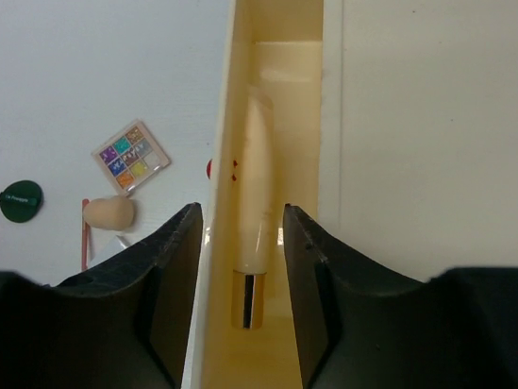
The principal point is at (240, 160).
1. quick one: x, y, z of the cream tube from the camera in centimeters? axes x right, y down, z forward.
(0.8, 3.5, 19.3)
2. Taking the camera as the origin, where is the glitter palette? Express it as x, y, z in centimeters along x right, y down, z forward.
(-12.9, -0.4, 44.1)
